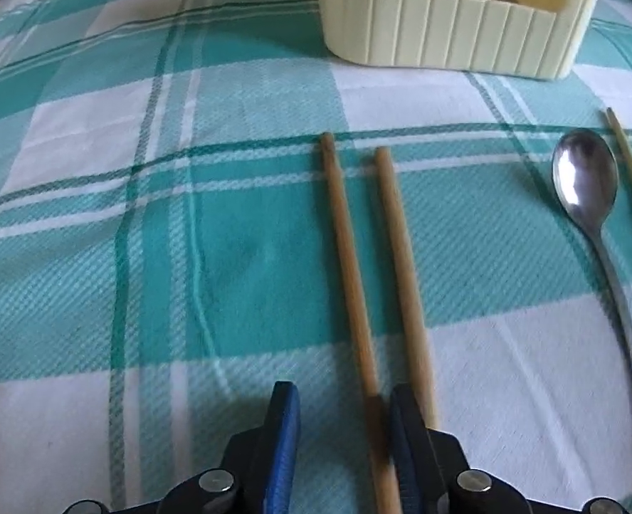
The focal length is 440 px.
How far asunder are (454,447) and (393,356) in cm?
4.6

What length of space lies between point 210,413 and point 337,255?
0.069m

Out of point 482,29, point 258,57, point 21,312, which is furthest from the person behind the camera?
point 258,57

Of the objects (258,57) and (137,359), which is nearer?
(137,359)

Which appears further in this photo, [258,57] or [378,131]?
[258,57]

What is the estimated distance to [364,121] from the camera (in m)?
0.199

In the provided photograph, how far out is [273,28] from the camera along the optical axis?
0.258 metres

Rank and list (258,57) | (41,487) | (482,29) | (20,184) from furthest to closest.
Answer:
1. (258,57)
2. (482,29)
3. (20,184)
4. (41,487)

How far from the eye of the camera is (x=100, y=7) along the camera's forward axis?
31.2cm

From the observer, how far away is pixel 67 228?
16.4 centimetres

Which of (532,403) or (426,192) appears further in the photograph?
(426,192)

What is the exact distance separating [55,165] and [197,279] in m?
0.110

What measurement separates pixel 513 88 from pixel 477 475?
220 mm

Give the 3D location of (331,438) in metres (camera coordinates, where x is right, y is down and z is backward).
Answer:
(0.004, 0.052, -0.118)

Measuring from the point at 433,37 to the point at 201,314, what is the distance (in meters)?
0.184

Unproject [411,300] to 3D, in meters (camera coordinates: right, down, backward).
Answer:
(0.031, 0.014, -0.141)

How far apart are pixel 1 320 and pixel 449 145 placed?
0.204 metres

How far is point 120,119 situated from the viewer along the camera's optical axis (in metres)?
0.205

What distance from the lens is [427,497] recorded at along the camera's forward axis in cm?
7.2

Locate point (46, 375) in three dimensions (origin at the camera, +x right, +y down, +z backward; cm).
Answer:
(-9.3, 3.9, -12.7)

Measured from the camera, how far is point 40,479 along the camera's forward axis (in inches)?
4.19

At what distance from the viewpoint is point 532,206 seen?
0.169m

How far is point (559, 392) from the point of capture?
0.122 meters
